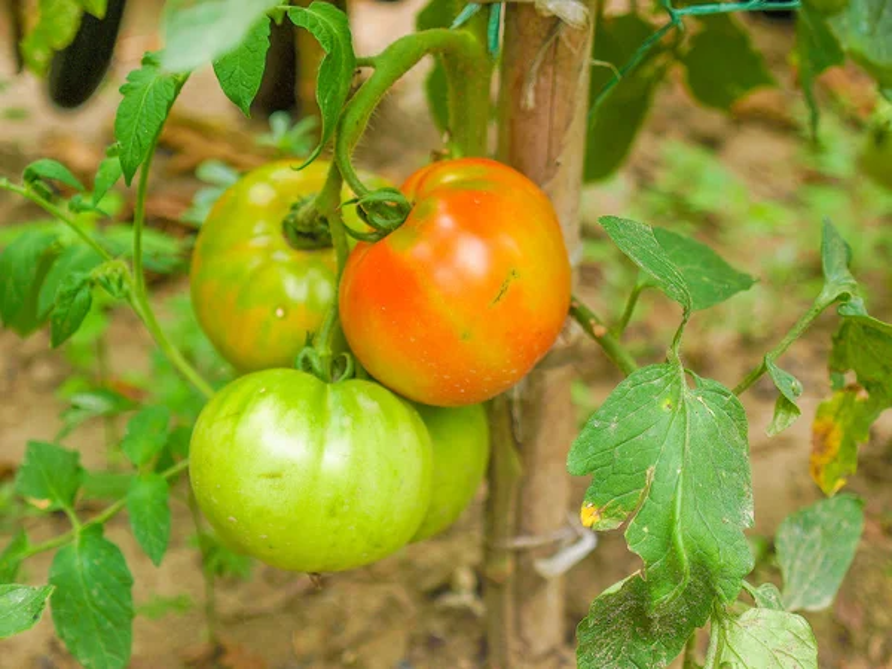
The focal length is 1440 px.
distance from camera to point column 668, row 449 ... 38.7 cm
depth to the orange-red tomato at column 460, row 284 ... 41.8 cm
nearer to lens (the unripe green tomato at column 311, row 470 / the green stem at column 95, row 518) ... The unripe green tomato
d(the unripe green tomato at column 311, row 470, the green leaf at column 672, row 479) ... 10.4 cm
